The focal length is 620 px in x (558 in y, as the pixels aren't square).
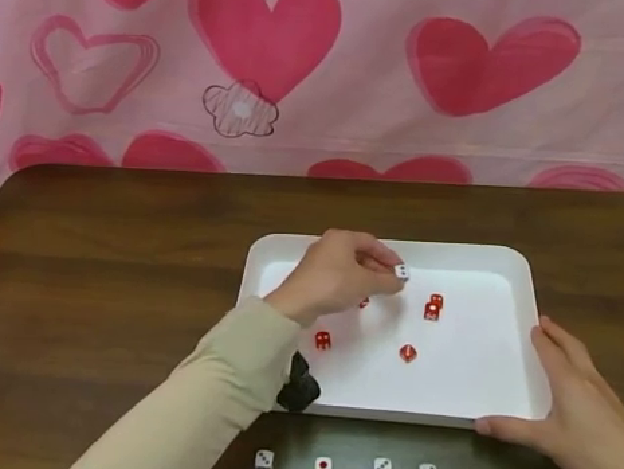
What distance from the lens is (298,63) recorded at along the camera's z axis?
1.939ft

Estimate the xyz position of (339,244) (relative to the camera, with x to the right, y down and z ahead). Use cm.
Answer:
(2.3, 0.9, 52.4)

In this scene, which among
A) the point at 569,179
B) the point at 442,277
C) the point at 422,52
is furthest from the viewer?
the point at 569,179

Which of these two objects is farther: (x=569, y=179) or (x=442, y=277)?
(x=569, y=179)

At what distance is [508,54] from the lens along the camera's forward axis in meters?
0.558

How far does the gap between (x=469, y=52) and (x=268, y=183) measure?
297mm

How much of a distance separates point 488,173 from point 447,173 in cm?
4.4

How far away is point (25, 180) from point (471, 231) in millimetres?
549

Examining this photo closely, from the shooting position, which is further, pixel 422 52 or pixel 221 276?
pixel 221 276

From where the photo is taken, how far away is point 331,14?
54.8 centimetres

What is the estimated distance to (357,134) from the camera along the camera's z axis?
0.675 m

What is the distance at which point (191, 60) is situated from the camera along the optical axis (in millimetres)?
622

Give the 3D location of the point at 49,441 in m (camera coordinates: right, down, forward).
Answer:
(-0.222, 0.192, 0.555)

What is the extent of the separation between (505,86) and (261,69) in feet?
0.789

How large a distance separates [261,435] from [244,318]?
0.526 feet

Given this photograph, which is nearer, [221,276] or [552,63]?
[552,63]

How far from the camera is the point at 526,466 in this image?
530 mm

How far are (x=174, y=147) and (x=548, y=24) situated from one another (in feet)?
1.425

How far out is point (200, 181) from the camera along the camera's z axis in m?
0.772

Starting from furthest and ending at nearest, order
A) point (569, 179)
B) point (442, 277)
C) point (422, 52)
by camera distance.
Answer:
point (569, 179)
point (442, 277)
point (422, 52)

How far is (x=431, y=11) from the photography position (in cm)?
51.8

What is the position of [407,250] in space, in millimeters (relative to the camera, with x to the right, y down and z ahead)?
(96, 16, 632)

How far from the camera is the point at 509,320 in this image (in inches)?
23.67
